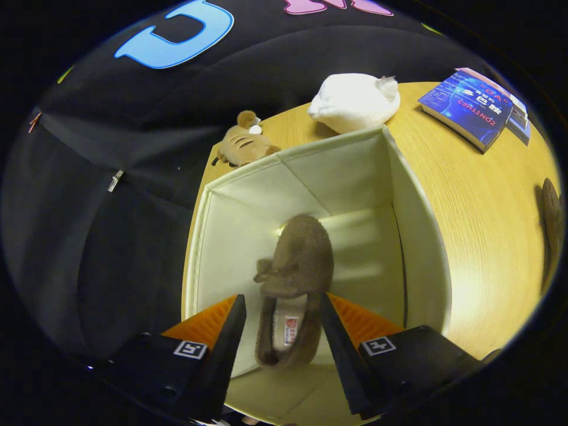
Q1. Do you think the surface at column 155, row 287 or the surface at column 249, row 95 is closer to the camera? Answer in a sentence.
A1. I'd say the surface at column 249, row 95.

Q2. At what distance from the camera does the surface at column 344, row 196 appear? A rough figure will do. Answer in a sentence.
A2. The surface at column 344, row 196 sits about 22 cm away.

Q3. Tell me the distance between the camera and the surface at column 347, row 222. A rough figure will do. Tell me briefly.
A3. Around 26 cm.

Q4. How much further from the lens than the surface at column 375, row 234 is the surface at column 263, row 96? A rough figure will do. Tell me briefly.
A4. Estimated 25 cm.

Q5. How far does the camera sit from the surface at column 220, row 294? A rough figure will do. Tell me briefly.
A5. Around 16 cm.

